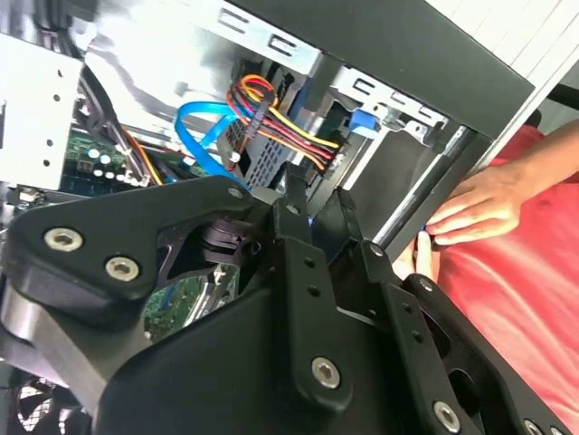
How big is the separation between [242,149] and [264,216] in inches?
6.70

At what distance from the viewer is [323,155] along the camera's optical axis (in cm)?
20.2

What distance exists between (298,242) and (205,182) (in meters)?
0.036

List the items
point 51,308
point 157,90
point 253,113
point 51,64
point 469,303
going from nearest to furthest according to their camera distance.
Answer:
1. point 51,308
2. point 51,64
3. point 253,113
4. point 157,90
5. point 469,303

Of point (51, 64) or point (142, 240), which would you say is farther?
point (51, 64)

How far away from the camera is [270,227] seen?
11.3 cm

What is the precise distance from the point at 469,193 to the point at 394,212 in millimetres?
297

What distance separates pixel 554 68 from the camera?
438mm

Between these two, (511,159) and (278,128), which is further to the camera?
(511,159)

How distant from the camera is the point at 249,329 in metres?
0.073

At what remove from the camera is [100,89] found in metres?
0.179

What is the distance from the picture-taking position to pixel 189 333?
6.6cm

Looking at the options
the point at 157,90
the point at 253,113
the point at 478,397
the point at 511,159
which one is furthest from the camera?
the point at 511,159

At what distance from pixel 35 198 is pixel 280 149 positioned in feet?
0.711

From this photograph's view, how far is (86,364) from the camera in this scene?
6.1 cm

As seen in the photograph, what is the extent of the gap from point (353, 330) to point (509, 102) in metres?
0.188

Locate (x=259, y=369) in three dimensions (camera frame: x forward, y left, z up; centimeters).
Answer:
(6.6, 0.5, -2.8)

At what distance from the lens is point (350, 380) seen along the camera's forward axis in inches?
2.51

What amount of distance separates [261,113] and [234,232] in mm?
96

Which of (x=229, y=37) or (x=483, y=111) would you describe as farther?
(x=483, y=111)

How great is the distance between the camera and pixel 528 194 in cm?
51.1

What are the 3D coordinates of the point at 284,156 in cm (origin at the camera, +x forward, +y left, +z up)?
(22.8, 0.2, 3.8)

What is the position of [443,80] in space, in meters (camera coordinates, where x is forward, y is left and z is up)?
(0.181, -0.079, 0.069)
